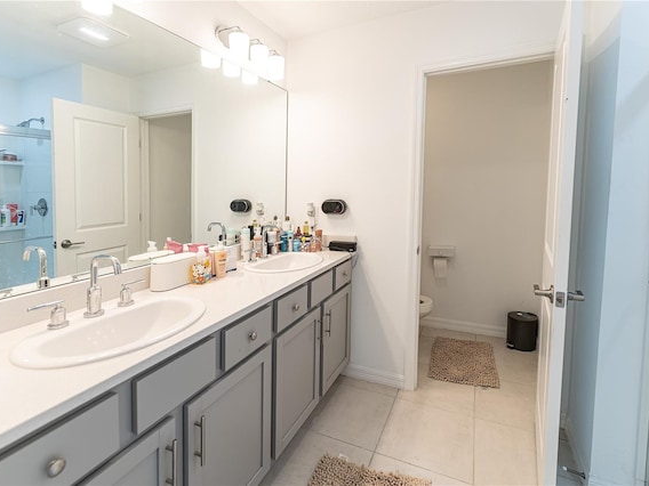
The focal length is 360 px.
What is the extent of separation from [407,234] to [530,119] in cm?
162

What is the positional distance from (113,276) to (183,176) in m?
0.65

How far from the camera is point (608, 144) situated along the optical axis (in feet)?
4.59

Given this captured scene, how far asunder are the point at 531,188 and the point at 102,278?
119 inches

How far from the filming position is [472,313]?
325 cm

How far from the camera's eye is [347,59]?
7.67 ft

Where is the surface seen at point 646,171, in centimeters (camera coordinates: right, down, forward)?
(121, -27, 131)

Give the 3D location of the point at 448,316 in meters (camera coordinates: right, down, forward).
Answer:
(1.16, 0.69, 3.35)

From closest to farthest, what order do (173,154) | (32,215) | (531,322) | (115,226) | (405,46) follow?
(32,215) < (115,226) < (173,154) < (405,46) < (531,322)

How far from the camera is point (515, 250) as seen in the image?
303 centimetres

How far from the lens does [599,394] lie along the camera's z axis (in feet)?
4.67

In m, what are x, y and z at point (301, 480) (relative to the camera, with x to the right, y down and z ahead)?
(-0.10, 1.04, 1.59)

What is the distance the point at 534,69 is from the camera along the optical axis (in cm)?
284

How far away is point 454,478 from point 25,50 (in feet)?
7.54

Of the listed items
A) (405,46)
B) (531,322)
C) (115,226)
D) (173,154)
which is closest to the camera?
(115,226)

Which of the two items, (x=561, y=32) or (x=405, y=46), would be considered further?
(x=405, y=46)

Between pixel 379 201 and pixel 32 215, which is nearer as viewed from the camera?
pixel 32 215

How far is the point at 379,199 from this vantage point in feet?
7.61

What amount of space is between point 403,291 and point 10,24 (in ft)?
6.94

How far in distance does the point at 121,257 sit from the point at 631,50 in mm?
2136

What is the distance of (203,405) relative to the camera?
112 centimetres

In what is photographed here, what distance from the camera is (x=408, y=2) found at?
2063mm

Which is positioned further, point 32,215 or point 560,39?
point 560,39
